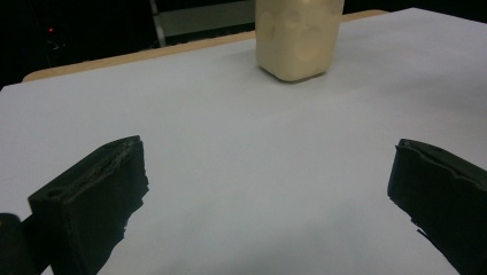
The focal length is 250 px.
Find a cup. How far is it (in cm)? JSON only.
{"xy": [299, 37], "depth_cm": 27.1}
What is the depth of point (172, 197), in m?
0.185
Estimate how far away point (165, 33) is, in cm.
159.6
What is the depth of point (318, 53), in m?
0.297
